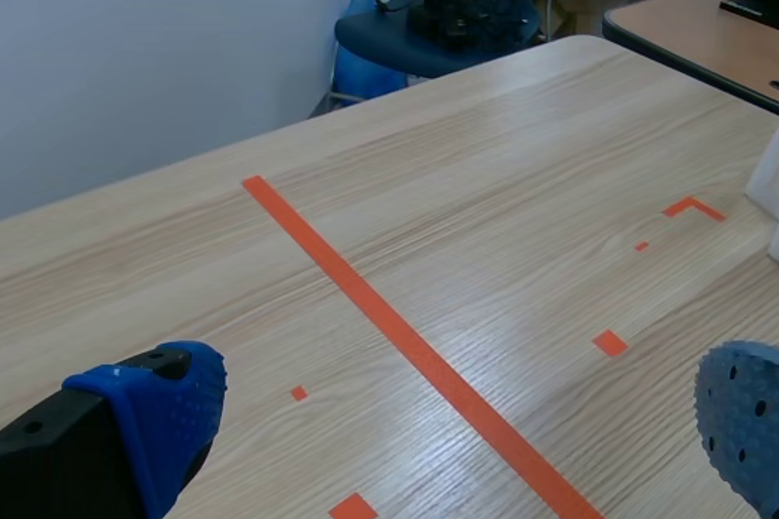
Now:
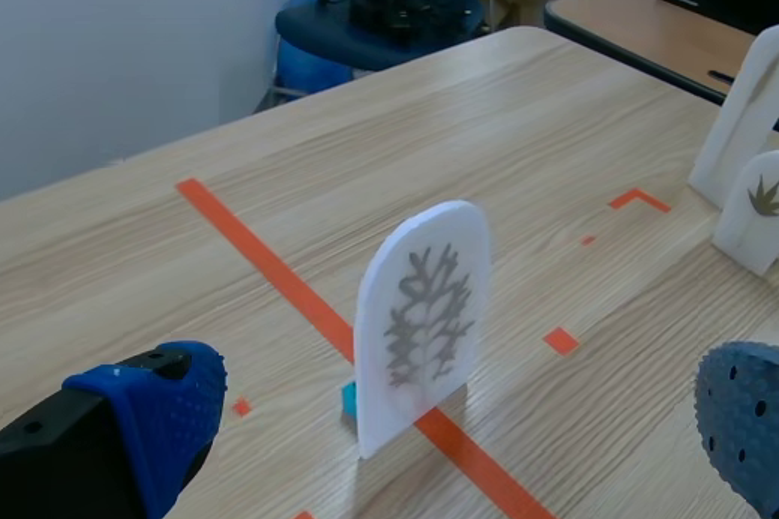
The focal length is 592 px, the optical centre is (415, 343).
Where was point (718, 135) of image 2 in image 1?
[778, 146]
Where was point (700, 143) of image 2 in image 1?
[759, 153]
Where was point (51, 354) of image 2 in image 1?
[125, 335]
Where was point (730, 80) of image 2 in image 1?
out of view
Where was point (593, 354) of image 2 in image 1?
[642, 358]
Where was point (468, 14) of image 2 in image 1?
[524, 22]
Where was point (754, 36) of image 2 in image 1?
out of view
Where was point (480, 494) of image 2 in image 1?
[525, 486]
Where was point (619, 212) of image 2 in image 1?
[673, 220]
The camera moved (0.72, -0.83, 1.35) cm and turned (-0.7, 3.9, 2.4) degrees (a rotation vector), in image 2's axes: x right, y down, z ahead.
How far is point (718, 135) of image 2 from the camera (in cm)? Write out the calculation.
In image 1: (778, 146)
Lens distortion: small
Corrected for the turn = (778, 146) rotated by (0.7, -3.9, -2.4) degrees = (718, 132)
Parallax in y = 132 - 135 = -3 px, too small to triangulate
Depth by eye ≈ 51.0 cm
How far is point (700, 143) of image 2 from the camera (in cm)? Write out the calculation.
In image 1: (759, 153)
Lens distortion: small
Corrected for the turn = (759, 153) rotated by (0.7, -3.9, -2.4) degrees = (700, 139)
Parallax in y = 139 - 143 = -4 px, too small to triangulate
Depth by eye ≈ 60.8 cm
